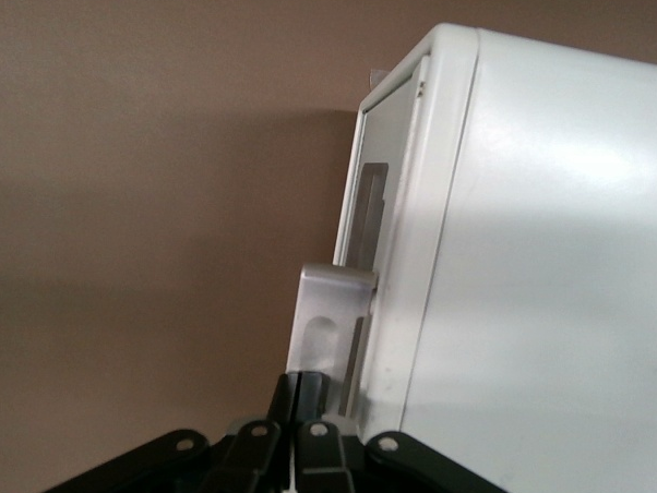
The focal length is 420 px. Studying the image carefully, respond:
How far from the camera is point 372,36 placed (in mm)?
309

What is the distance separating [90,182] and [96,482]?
277 millimetres

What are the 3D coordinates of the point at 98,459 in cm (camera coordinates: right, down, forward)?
(-19.6, 18.3, 35.9)

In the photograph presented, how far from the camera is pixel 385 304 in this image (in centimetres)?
13.3

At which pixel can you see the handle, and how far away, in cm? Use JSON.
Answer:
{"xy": [332, 311], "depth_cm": 14.8}

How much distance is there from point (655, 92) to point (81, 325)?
37.9 centimetres

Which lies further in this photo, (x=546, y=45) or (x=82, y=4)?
(x=82, y=4)

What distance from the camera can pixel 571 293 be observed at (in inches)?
5.31

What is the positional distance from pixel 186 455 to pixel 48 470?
35.9 centimetres

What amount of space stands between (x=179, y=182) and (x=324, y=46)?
14.8 cm

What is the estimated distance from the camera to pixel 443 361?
13.6 cm

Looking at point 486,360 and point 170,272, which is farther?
point 170,272

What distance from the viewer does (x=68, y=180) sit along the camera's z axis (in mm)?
313

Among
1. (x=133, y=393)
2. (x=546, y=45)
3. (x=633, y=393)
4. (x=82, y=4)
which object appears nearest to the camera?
(x=546, y=45)

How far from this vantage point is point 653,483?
152mm

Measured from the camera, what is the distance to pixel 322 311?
149 mm

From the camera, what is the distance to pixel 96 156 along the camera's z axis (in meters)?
0.31

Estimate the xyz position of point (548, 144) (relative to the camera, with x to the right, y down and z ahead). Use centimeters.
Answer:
(6.6, -3.1, 12.5)
